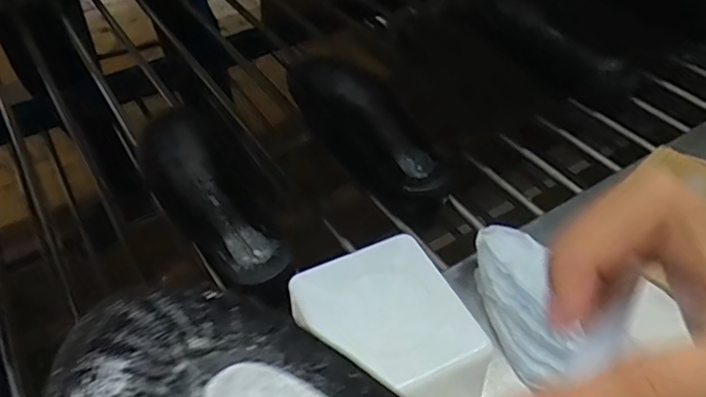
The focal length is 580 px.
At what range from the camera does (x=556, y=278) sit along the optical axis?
0.535 feet

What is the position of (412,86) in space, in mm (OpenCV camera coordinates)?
(98, -187, 962)

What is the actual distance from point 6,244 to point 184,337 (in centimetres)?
96.1

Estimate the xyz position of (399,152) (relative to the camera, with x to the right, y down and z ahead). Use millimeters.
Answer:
(50, -50, 622)

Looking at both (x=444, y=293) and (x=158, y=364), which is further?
(x=444, y=293)

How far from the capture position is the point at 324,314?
1.210 feet

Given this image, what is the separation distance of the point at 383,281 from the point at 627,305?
0.211 meters

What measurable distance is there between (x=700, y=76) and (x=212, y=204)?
68.6 centimetres

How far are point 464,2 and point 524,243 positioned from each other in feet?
1.821

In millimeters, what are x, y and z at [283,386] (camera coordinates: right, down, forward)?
(-18, 48, 148)

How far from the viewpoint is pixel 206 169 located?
1.946 ft

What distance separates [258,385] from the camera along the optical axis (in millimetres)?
145

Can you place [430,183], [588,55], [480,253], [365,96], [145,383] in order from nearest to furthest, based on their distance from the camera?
[145,383] < [480,253] < [430,183] < [365,96] < [588,55]

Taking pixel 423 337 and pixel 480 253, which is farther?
pixel 480 253

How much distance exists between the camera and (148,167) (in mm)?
608

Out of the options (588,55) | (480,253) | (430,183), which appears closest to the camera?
(480,253)

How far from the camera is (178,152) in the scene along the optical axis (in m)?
0.605

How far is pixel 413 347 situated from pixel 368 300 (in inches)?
1.72

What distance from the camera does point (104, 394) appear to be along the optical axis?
0.132 m

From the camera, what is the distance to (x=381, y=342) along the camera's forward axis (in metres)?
0.350

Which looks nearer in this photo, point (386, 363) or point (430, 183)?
point (386, 363)

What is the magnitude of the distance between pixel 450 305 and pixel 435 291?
0.043ft

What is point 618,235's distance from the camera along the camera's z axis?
156mm
